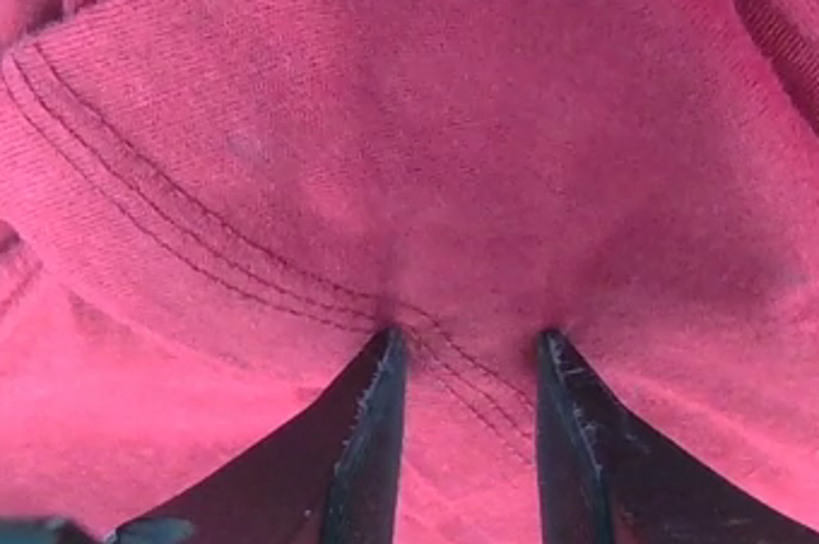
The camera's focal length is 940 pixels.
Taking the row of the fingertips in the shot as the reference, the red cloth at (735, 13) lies above it.
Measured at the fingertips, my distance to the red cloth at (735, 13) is 6.8 cm.
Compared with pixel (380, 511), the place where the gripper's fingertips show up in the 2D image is higher.
